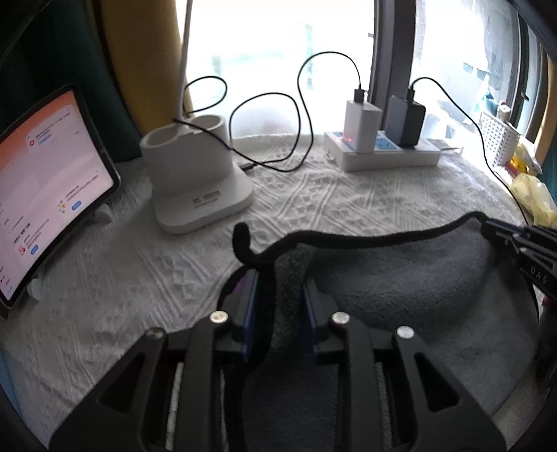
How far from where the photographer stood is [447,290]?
0.12 meters

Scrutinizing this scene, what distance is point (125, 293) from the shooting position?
135 mm

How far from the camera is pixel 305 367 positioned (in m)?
0.10

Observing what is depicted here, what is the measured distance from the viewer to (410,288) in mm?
124

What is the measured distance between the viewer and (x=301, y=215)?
194 mm

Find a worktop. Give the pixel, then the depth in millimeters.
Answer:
[313, 205], 202 millimeters

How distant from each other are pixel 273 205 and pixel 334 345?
0.506ft

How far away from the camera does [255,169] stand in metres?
0.25

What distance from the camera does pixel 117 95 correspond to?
0.585 ft

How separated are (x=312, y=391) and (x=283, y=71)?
44.7cm

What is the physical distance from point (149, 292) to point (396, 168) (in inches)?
12.40

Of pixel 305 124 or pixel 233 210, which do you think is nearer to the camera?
pixel 233 210

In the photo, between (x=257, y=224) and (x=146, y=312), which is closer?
(x=146, y=312)

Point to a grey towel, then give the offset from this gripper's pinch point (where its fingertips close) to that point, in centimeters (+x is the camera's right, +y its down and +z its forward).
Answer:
(400, 275), offset (9.1, 0.2, 0.4)

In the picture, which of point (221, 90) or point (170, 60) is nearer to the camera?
point (170, 60)

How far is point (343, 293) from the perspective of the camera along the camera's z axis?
0.13 metres

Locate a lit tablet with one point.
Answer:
(45, 181)

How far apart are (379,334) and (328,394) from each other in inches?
2.16

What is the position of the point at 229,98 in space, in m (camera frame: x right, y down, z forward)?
(-0.086, -0.231, 0.335)

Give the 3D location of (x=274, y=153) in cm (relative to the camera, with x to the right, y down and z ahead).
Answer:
(-0.3, -9.5, 27.1)
